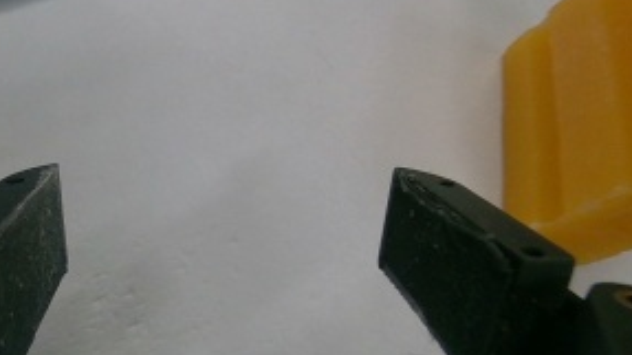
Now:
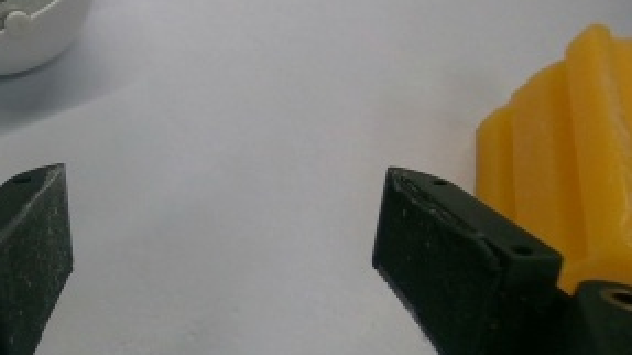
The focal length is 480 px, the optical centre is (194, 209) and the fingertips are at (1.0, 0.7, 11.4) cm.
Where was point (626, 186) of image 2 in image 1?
out of view
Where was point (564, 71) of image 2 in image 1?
out of view
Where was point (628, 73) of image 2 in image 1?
out of view
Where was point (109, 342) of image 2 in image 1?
[79, 273]
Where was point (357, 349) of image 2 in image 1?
[377, 288]
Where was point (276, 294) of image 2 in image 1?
[281, 223]
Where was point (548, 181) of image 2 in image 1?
[608, 94]
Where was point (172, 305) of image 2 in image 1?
[158, 231]
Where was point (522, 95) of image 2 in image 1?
[565, 9]
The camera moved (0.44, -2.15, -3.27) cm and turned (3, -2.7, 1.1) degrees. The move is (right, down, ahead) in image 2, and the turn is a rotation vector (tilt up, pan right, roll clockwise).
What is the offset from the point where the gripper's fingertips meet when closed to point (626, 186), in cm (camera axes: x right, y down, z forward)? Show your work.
In image 1: out of view, so can't triangulate
Estimated depth ≈ 15.3 cm
Right of the camera = (x - centre x) · depth / focal length = (626 - 194) · 15.3 / 480 = 13.8 cm
Down from the camera = (y - centre y) · depth / focal length = (186 - 209) · 15.3 / 480 = -0.7 cm
Offset = (right, down, depth) - fingertips = (13.8, -0.7, 15.3) - (1.0, 0.7, 11.4) = (12.8, -1.4, 3.9) cm
Between the fingers? no
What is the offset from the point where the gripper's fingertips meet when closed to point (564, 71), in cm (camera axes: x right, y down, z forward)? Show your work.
In image 1: out of view, so can't triangulate
Estimated depth ≈ 20.2 cm
Right of the camera ≈ 15.8 cm
Down from the camera ≈ -5.9 cm
Offset = (right, down, depth) - fingertips = (15.8, -5.9, 20.2) - (1.0, 0.7, 11.4) = (14.8, -6.6, 8.8) cm
Between the fingers? no
